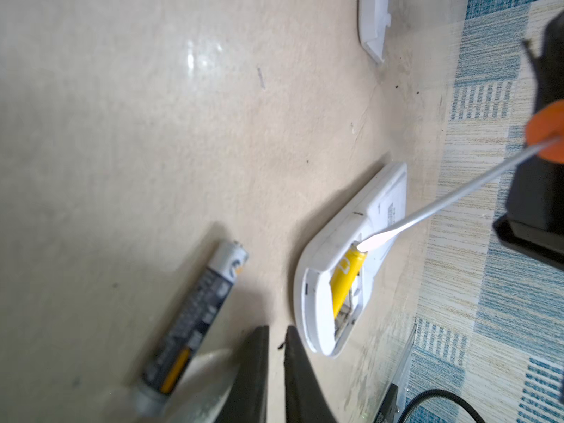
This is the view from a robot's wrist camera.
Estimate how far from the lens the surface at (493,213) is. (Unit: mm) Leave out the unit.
490
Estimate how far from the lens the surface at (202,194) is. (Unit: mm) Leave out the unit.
67
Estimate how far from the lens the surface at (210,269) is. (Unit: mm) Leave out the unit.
71
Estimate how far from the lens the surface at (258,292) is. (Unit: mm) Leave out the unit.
94
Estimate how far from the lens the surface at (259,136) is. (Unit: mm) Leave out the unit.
81
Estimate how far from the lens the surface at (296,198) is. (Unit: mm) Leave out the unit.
104
